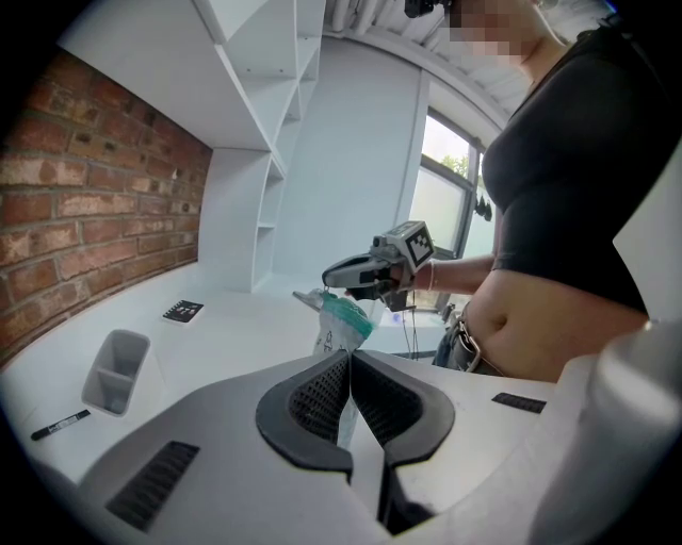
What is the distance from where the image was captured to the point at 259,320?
407 millimetres

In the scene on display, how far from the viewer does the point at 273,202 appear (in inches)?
28.66

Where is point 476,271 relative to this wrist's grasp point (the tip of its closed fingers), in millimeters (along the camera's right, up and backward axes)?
(266, 54, -172)

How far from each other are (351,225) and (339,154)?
0.44 meters

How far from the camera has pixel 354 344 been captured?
0.11m

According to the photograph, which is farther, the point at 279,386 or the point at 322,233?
the point at 322,233

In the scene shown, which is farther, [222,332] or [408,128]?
[408,128]

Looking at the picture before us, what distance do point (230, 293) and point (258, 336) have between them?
264 millimetres

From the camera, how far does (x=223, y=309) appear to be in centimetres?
40.2

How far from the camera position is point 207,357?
0.776 feet

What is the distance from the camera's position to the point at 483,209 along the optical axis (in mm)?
1602

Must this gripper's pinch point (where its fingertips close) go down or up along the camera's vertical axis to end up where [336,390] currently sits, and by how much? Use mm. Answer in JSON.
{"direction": "down", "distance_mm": 18}

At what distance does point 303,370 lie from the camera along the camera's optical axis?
0.07 meters

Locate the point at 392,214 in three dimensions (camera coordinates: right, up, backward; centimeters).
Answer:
(32.7, 39.9, -105.6)

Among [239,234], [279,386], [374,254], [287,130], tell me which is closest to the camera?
[279,386]

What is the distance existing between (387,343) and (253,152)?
1544mm

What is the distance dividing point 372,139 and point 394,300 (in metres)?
1.09

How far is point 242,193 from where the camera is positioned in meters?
0.46

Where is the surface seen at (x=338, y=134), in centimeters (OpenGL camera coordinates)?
(-4.2, 82.8, -79.6)

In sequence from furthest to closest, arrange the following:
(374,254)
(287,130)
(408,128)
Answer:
(408,128)
(287,130)
(374,254)

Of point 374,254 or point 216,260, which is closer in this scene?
point 374,254

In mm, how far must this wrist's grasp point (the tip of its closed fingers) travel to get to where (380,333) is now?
1308

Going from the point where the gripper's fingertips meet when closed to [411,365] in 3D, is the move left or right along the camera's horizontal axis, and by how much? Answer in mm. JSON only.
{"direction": "right", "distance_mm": 29}

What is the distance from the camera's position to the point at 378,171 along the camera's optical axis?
0.94 metres

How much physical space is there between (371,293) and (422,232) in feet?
0.49

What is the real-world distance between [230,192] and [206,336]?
1.503 ft

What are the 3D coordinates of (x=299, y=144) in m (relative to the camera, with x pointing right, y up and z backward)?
(-0.253, 0.718, -0.746)
